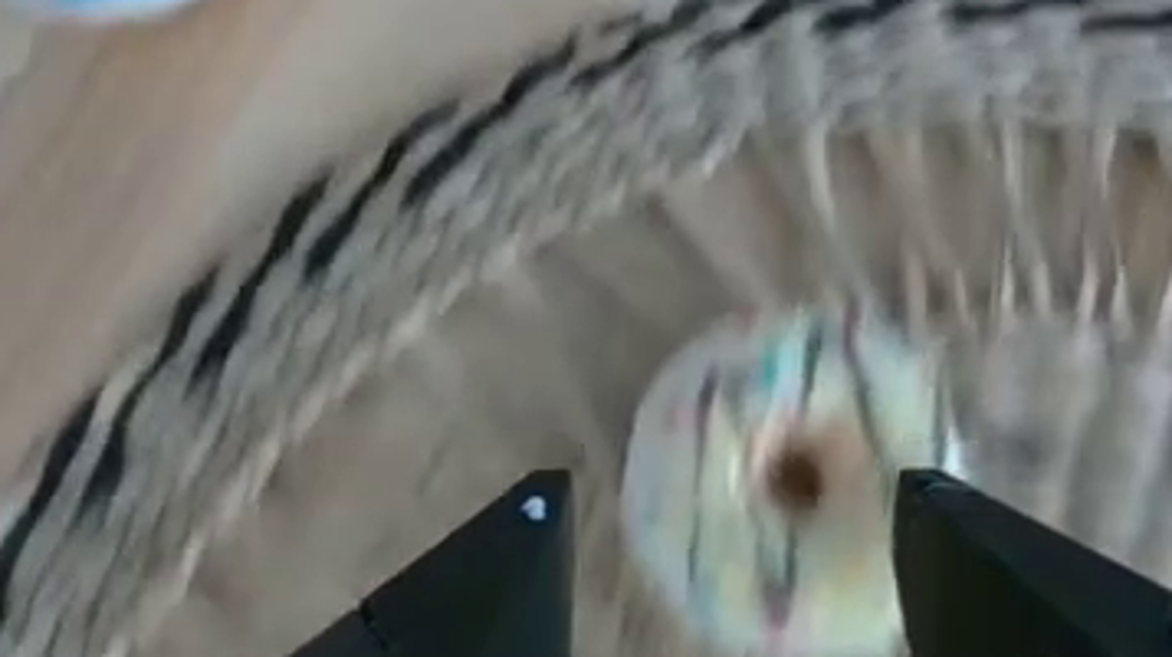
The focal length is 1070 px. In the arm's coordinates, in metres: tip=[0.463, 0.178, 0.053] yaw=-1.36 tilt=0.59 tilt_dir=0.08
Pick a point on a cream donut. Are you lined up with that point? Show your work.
Cream donut: at (782, 484)
Going straight down, the gripper lands at: (711, 544)
Error right in the picture ~ 0.010 m
Error up in the picture ~ 0.008 m
Picture right, in the arm's axes = (cos(yaw), sin(yaw)) = (cos(-1.36), sin(-1.36)) = (0.209, -0.978)
Picture up, in the arm's axes = (-sin(yaw), cos(yaw)) = (0.978, 0.209)
Move = error right * picture right + error up * picture up = 0.010 * (0.209, -0.978) + 0.008 * (0.978, 0.209) = (0.010, -0.008) m
New position = tip + move = (0.463, 0.178) + (0.010, -0.008) = (0.473, 0.170) m
Distance to move = sqrt(0.010**2 + (-0.008)**2) = 0.013 m
Lined up (within 0.02 m)? 0.013 < 0.02, so yes
